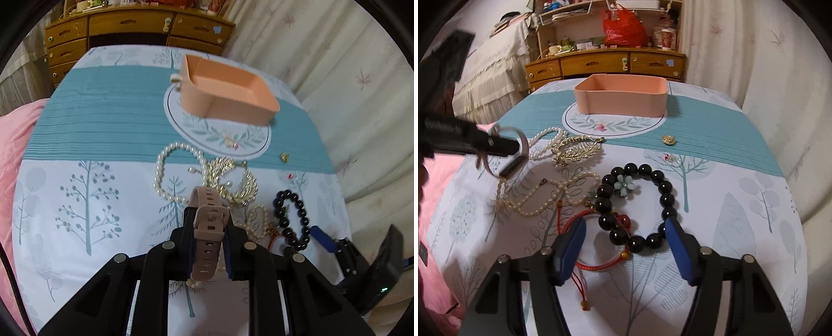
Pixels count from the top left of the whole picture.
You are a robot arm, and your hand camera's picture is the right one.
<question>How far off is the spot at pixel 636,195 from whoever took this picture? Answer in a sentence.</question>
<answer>The z-distance from the camera to the spot at pixel 636,195 is 16.4 cm.</answer>
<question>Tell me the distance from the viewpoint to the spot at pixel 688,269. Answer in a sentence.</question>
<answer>In this image, the depth of the spot at pixel 688,269 is roughly 6.6 cm.</answer>
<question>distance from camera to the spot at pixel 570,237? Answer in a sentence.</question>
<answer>The camera is separated from the spot at pixel 570,237 by 8.6 cm.</answer>
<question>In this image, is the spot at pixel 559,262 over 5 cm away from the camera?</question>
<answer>yes</answer>
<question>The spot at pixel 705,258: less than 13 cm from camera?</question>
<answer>yes</answer>
